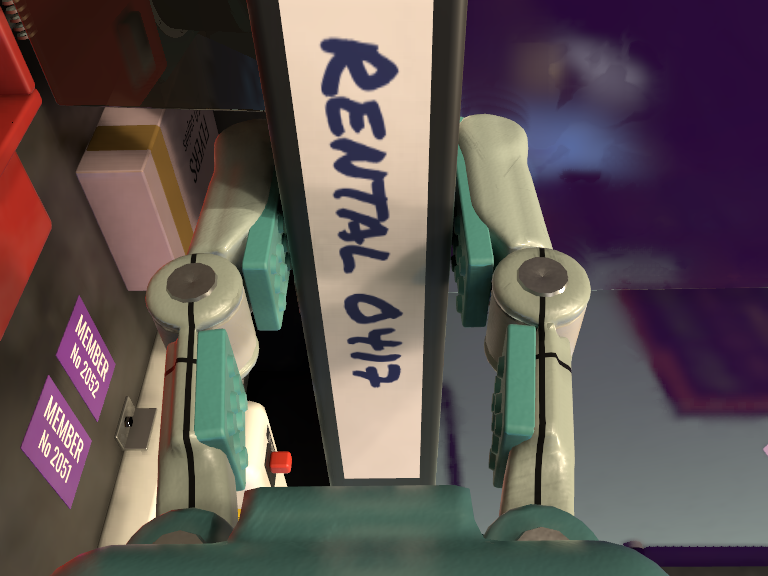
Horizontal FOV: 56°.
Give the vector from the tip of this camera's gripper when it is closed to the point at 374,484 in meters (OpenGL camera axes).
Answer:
(0.000, -0.061, -0.047)

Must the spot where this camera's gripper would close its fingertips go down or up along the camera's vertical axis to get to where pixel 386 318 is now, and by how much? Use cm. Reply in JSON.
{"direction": "down", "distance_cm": 2.0}

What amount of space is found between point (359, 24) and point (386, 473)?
10.8 centimetres

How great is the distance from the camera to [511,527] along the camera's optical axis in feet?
0.238

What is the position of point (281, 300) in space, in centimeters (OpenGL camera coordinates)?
(-1.5, -0.2, -10.8)

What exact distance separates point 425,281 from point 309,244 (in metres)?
0.020

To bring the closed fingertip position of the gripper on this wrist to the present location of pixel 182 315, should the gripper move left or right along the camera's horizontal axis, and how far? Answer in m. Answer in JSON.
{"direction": "left", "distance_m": 0.024}

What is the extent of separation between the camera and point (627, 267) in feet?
1.502

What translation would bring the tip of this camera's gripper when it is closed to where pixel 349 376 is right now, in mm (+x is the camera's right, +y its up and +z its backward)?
(-4, -32, -14)

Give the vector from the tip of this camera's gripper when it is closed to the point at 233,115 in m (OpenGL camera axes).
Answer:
(-0.155, 0.165, -0.632)

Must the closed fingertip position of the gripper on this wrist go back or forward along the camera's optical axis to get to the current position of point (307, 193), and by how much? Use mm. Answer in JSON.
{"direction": "back", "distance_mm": 19}

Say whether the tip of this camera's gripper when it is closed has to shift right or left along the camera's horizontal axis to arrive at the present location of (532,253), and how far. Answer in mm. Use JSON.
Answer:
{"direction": "right", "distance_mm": 22}

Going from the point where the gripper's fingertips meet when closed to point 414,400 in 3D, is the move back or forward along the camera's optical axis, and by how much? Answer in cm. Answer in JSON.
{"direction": "forward", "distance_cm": 2.0}

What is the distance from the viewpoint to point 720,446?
661 mm

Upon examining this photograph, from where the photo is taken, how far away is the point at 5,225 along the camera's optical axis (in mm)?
346

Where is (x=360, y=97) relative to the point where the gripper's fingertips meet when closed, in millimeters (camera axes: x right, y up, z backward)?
(-1, 8, 31)

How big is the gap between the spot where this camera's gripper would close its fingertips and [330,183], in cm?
2.1

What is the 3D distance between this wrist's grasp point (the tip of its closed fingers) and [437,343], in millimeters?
28

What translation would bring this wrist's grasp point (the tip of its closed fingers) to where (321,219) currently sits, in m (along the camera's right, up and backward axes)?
(-0.007, -0.005, 0.016)

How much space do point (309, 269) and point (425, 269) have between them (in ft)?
0.059
